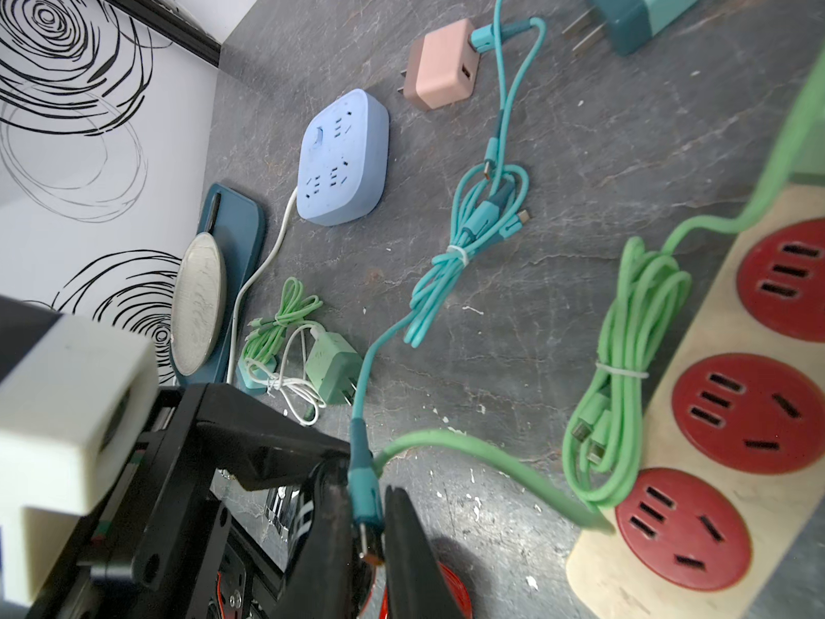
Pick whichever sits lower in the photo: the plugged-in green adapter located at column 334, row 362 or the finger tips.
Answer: the finger tips
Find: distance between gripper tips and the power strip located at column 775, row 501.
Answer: 5.2 inches
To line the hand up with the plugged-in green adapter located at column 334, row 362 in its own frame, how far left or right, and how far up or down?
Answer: left: 1.1 inches, then down: 2.9 inches
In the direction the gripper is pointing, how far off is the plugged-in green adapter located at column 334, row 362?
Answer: 6.6 inches
